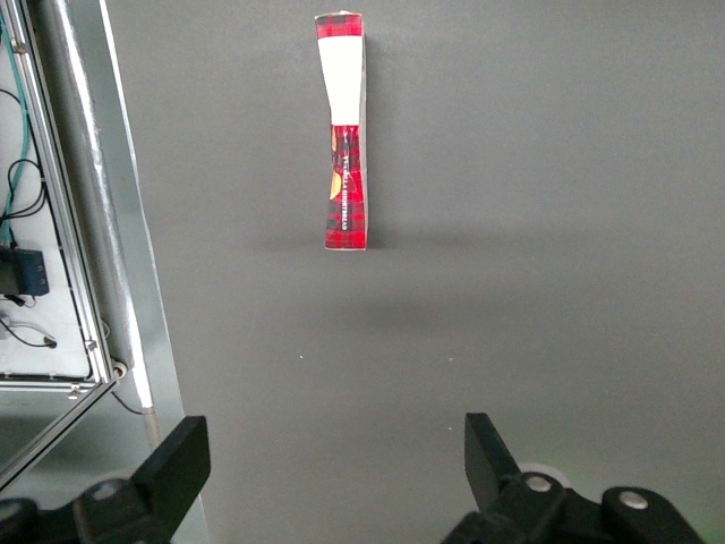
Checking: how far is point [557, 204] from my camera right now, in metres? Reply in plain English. Looking through the camera, point [557, 204] is about 0.512 m away.
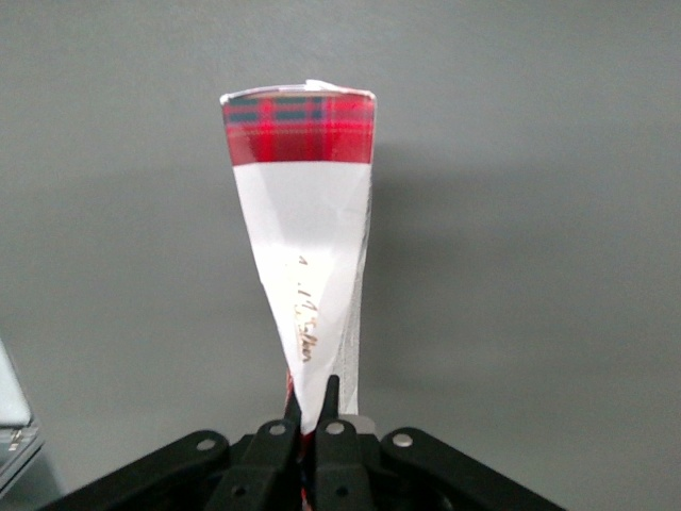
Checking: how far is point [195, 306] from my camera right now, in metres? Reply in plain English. Looking through the camera, point [195, 306] is about 0.383 m away.
